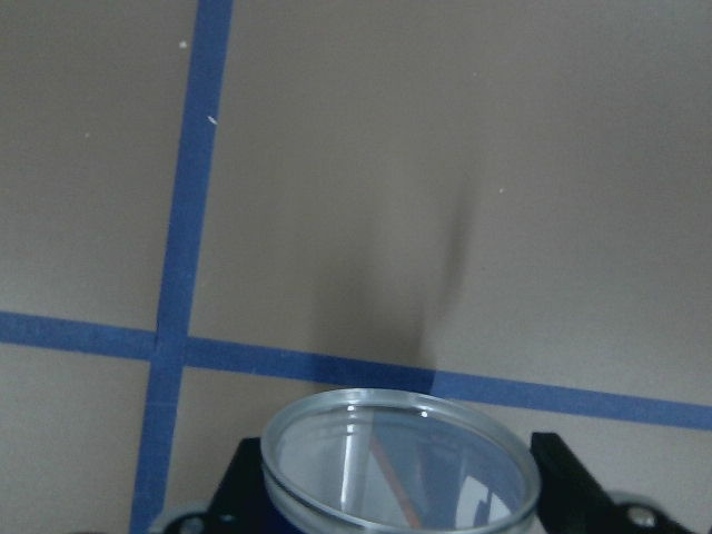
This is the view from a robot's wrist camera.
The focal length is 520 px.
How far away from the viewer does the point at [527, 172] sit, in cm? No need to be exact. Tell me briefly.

Somewhere near 17 cm.

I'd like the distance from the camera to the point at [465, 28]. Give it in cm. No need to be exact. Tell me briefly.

16 cm.

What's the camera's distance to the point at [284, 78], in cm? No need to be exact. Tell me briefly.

Around 16 cm.

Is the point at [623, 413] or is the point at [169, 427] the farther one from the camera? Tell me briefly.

I'd go with the point at [623, 413].

